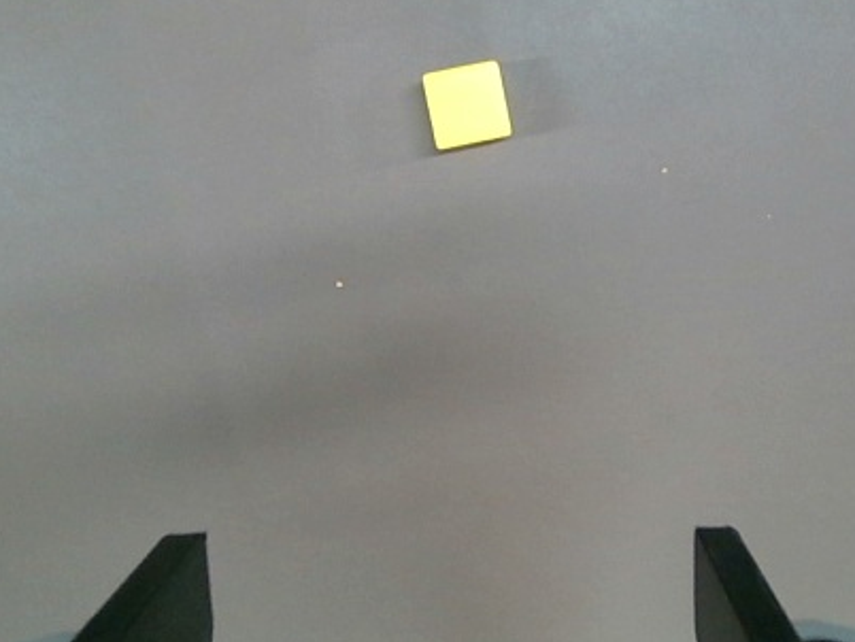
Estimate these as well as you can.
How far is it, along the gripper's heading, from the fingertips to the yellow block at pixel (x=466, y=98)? Approx. 15.0 inches.
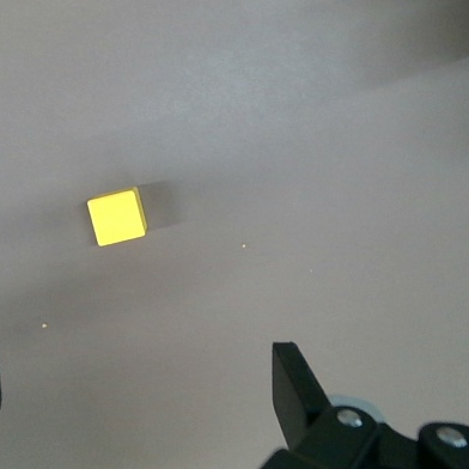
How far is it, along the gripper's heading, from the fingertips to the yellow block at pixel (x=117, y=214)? Approx. 12.2 inches.
